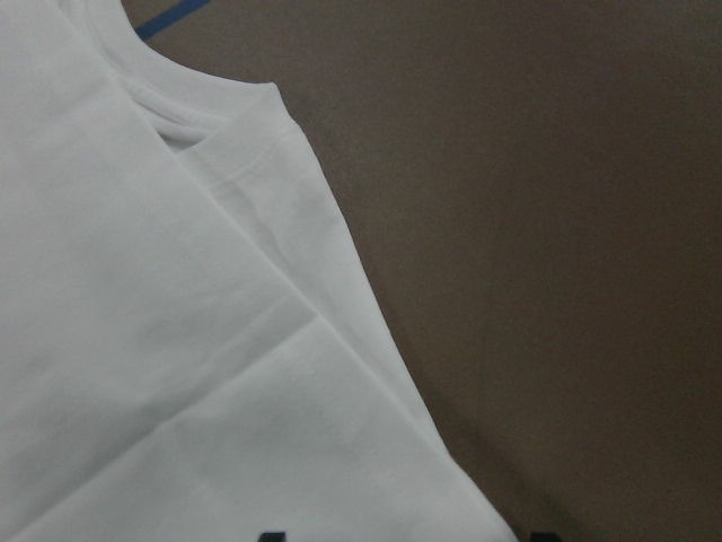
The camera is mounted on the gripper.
Input: Find the distance between the spot at (3, 402) and the camera.
Options: 1.7 cm | 8.2 cm | 17.9 cm | 3.8 cm
Output: 17.9 cm
Input: From the camera, how far is the spot at (17, 491)?
Options: 16.8 cm | 8.7 cm
Output: 16.8 cm
Input: Which is at less depth: the spot at (34, 366) or the spot at (155, 110)?
Options: the spot at (155, 110) | the spot at (34, 366)
Output: the spot at (34, 366)
Input: What's the distance to the spot at (35, 129) from the camera position?
Options: 41.6 cm | 22.4 cm
Output: 22.4 cm
Input: How far off is the spot at (55, 495) from whoever took this picture?
Options: 16.6 cm | 2.2 cm | 8.5 cm | 4.3 cm
Output: 16.6 cm
Input: Find the depth of the spot at (485, 338).
Options: 29.9 cm | 10.3 cm | 17.5 cm | 50.9 cm
Output: 17.5 cm
